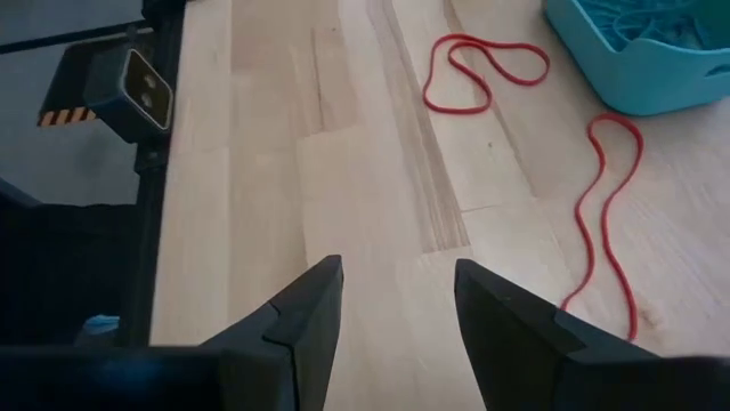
Q: Checking alignment with the teal basket at pixel (653,78): does the arm go left or right?
A: right
Q: distance camera the teal basket at pixel (653,78)
[m]
A: 0.204 m
Q: Estimate the vertical offset, in the gripper's frame, from the end-effector axis to the teal basket at pixel (653,78). [m]
A: 0.052 m up
